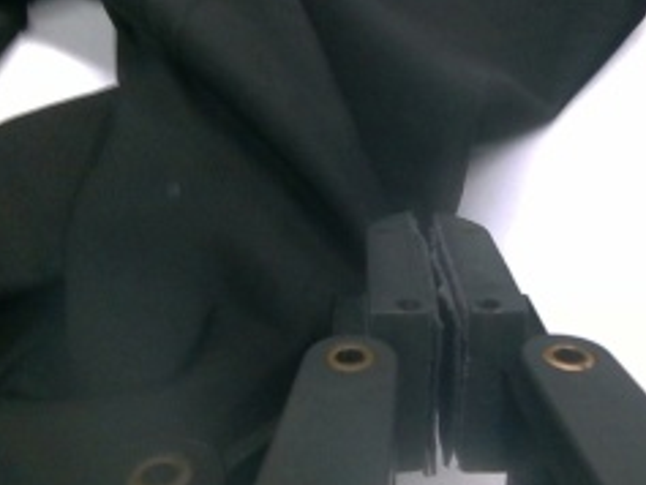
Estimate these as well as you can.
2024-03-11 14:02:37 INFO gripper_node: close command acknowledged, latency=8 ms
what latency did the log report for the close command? The log reported a latency of 8 ms.
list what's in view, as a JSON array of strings ["dark cloth", "gripper fingers", "white surface"]
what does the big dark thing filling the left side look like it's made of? It looks like soft woven cloth.
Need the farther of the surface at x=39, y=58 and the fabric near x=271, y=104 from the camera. The surface at x=39, y=58
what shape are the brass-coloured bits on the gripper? round rings
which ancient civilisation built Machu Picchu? the Inca
